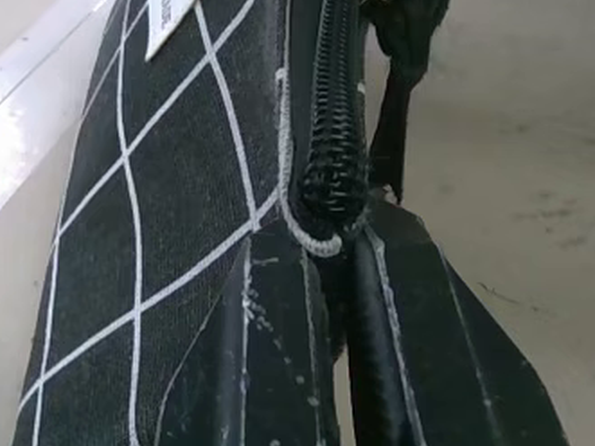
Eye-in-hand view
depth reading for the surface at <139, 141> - 16.8cm.
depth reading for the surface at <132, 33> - 20.6cm.
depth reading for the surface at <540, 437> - 6.2cm.
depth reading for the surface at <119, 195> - 16.8cm.
